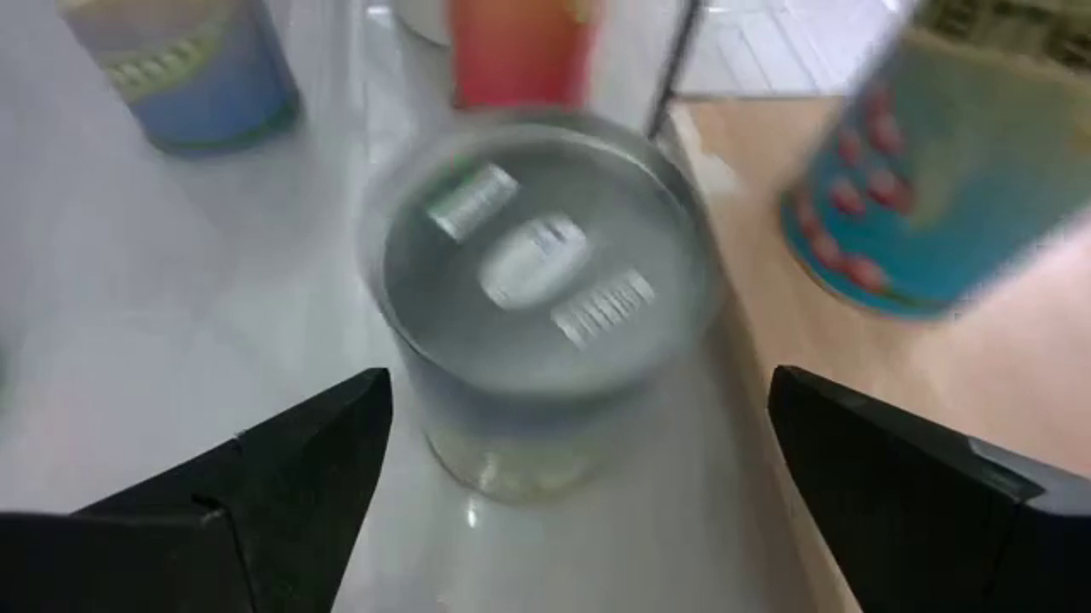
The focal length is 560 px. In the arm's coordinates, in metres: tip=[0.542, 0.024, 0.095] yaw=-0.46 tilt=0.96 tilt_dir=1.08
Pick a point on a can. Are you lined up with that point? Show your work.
Can: at (544, 292)
Going straight down, the gripper lands at: (593, 400)
Error right in the picture ≈ -0.010 m
Error up in the picture ≈ 0.017 m
Picture right, in the arm's axes = (cos(yaw), sin(yaw)) = (cos(-0.46), sin(-0.46)) = (0.896, -0.444)
Picture up, in the arm's axes = (-sin(yaw), cos(yaw)) = (0.444, 0.896)
Move = error right × picture right + error up × picture up = -0.010 × (0.896, -0.444) + 0.017 × (0.444, 0.896) = (-0.001, 0.020) m
Target = tip + move = (0.542, 0.024) + (-0.001, 0.020) = (0.541, 0.044) m
Length of the move = √((-0.001)² + 0.020²) = 0.02002 m
Lined up (within 0.02 m)? 0.02002 ≥ 0.02, so no
